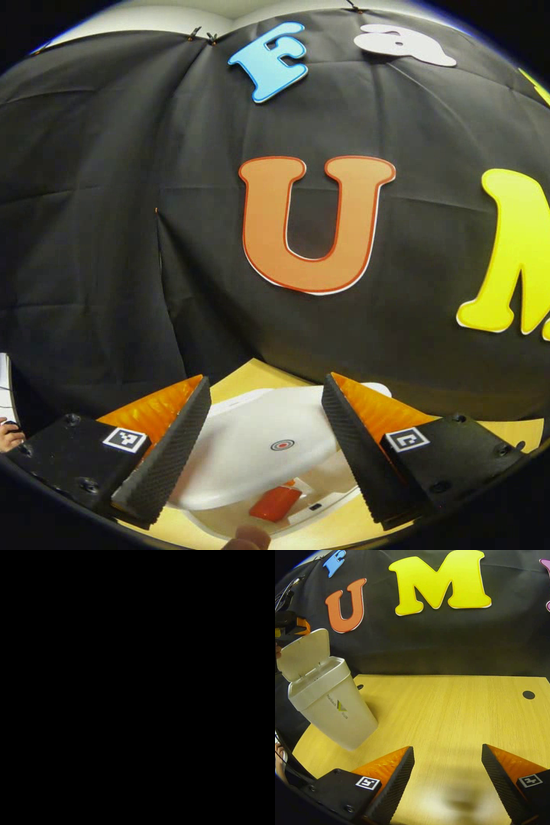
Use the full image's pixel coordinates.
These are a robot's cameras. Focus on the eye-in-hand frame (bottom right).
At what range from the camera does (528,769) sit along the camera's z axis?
0.063 metres

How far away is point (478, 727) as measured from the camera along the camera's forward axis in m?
0.396

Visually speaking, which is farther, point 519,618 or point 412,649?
point 412,649

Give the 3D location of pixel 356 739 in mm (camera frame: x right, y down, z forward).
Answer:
(-207, 199, 437)

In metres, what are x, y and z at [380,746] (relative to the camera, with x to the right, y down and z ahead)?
(-0.118, 0.221, 0.429)

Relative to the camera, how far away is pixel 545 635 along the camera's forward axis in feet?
1.100

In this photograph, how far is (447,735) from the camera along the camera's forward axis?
1.341 feet

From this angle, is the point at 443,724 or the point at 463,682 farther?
the point at 463,682

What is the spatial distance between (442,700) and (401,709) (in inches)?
6.57

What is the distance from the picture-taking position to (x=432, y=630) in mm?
517

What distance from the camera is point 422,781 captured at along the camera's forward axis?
0.299 m

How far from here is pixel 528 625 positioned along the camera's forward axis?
0.344m

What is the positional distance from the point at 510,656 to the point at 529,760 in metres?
0.467

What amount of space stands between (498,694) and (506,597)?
1.438 ft

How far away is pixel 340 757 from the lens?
0.414 m

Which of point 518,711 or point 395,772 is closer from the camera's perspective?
point 395,772

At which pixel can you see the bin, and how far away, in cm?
[334,709], 35.8 cm

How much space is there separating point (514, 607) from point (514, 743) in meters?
0.525
